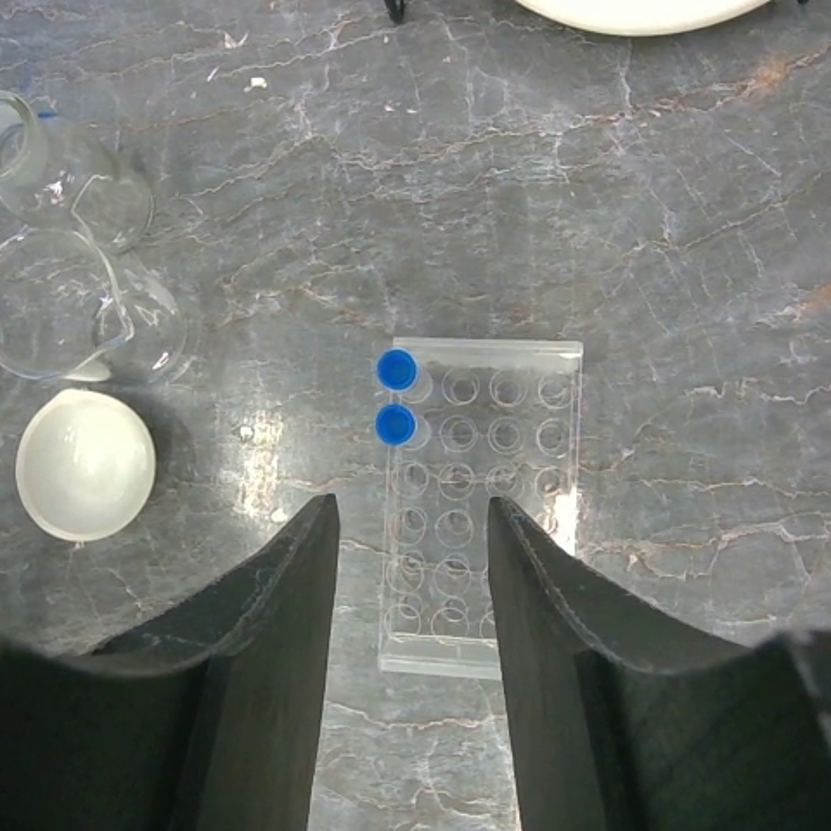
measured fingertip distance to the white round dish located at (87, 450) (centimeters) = 21.2
